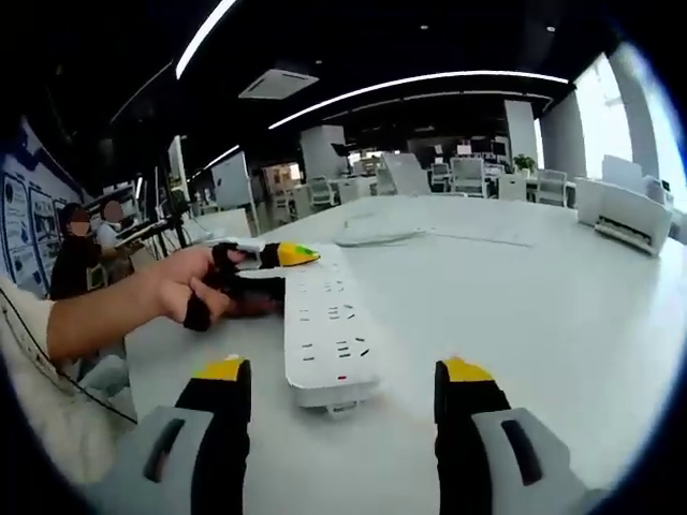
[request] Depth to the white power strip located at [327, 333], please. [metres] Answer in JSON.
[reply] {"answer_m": 0.144}
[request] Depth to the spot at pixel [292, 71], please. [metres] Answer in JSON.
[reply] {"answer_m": 2.242}
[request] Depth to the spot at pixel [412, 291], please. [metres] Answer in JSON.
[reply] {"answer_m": 0.279}
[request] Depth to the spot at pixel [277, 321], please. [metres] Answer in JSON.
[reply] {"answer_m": 0.257}
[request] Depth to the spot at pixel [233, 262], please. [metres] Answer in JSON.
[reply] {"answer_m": 0.233}
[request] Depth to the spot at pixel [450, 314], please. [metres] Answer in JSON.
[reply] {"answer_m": 0.219}
